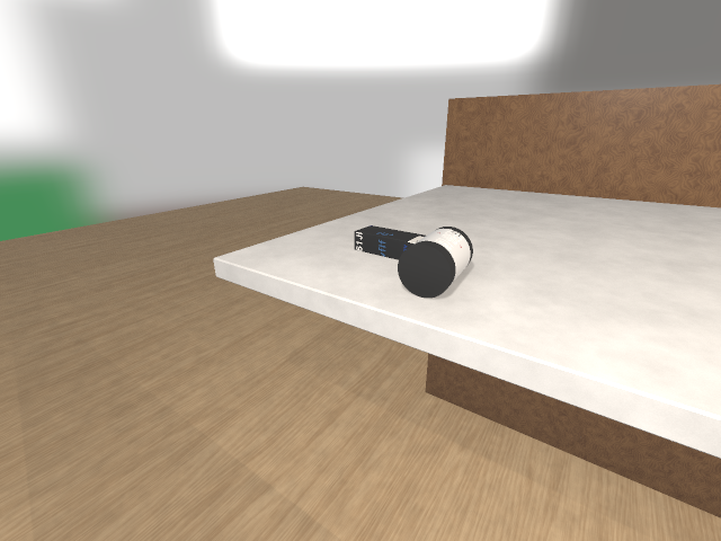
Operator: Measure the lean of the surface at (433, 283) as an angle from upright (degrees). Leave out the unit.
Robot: 0
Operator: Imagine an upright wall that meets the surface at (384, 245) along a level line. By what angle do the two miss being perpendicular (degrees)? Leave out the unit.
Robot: 90
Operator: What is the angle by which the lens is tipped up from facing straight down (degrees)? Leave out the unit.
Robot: 68
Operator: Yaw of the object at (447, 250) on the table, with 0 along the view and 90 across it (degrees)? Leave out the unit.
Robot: 31
